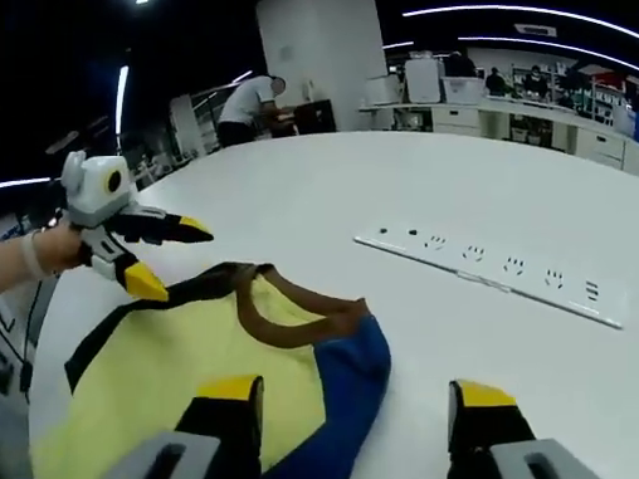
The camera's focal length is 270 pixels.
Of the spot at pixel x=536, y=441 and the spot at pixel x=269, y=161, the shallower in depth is the spot at pixel x=536, y=441.
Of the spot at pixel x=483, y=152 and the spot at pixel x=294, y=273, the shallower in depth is the spot at pixel x=294, y=273.
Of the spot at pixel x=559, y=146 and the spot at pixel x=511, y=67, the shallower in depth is the spot at pixel x=559, y=146.
